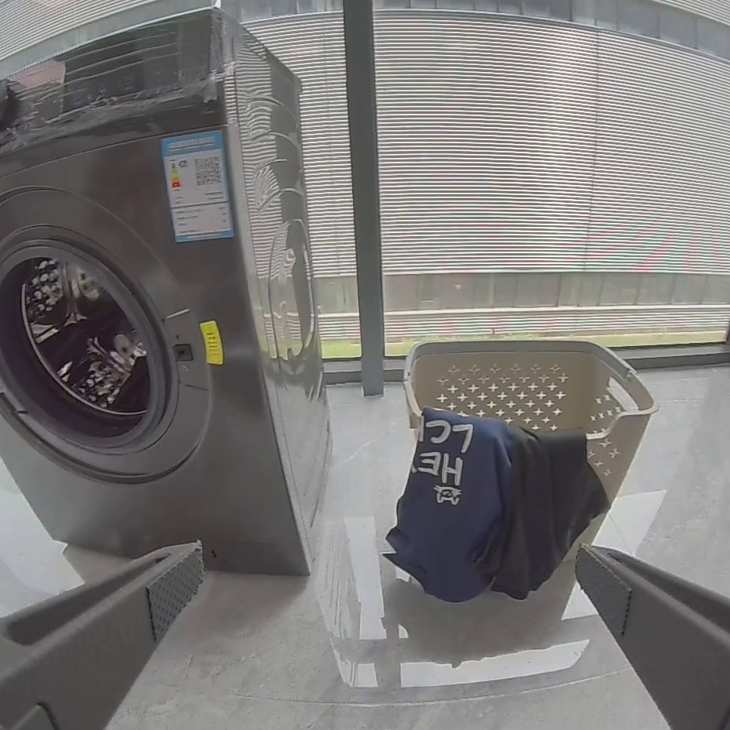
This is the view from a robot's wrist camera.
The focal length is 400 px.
**Question:** Which of the image's two halves, right or left, should you print if you want the basket located at (525, 382) out of the print?
**Answer:** Left.

**Question:** Cutting the print down the middle and keeping only the left piece, would you still have most of the basket located at (525, 382)?
**Answer:** No.

**Question:** Stitching this image onto the left end of a panorama, would the black garment located at (556, 498) sit nearer the stitch line than the far edge?
**Answer:** Yes.

**Question:** If you swept your gaze across the photo from one side edge to the other, which edge, right or left, should you start from to reach the black garment located at (556, 498) as early as possible?
**Answer:** Right.

